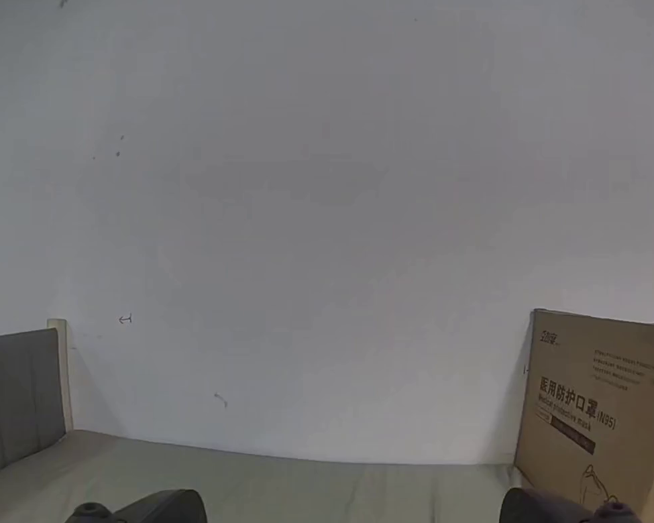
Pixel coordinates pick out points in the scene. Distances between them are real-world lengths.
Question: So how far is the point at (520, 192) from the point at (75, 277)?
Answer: 1.461 m

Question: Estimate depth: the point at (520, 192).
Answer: 1.067 m

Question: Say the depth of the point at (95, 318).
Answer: 1.108 m

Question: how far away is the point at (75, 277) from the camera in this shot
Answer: 1.124 m

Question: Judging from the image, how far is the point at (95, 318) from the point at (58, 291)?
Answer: 0.198 m

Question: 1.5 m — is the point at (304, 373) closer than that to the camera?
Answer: yes

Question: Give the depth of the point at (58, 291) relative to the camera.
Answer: 1.125 m

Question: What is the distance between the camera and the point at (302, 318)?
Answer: 1.071 m

